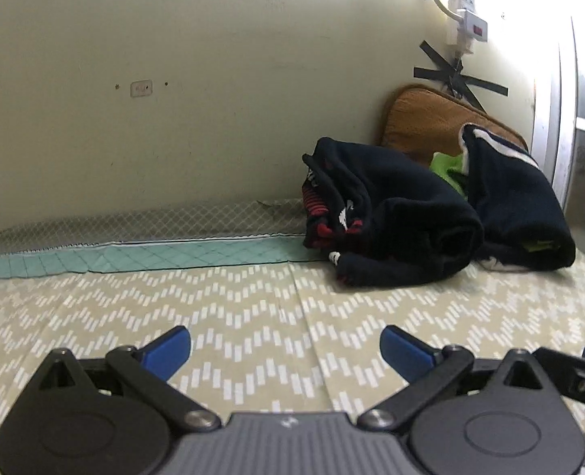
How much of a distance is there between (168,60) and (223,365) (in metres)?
0.408

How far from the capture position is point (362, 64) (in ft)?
1.319

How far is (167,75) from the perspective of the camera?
368 millimetres

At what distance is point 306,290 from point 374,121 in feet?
1.018

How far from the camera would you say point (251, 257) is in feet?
1.087

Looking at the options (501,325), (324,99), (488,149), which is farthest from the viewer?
(324,99)

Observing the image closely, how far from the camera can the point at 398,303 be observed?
10.12 inches

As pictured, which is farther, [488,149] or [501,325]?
[488,149]

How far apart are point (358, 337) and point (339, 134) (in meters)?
0.328

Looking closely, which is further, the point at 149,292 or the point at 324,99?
the point at 324,99

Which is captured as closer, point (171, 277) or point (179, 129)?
point (171, 277)

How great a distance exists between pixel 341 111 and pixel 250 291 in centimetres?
31.1

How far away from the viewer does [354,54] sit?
0.394 m

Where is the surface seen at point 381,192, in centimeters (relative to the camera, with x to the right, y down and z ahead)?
(10.4, -5.3, 34.3)

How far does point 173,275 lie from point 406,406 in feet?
0.907

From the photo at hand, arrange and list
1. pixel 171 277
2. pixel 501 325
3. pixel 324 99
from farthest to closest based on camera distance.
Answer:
1. pixel 324 99
2. pixel 171 277
3. pixel 501 325

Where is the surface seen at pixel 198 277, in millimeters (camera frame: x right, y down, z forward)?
(-93, 39, 290)

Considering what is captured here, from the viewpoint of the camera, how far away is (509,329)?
0.215m

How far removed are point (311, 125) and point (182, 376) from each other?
1.248 feet

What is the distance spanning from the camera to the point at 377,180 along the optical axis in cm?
34.4

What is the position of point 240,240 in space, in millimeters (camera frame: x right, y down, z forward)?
(-65, 4, 370)

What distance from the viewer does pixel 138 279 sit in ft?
0.929

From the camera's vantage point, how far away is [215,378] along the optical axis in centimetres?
17.6
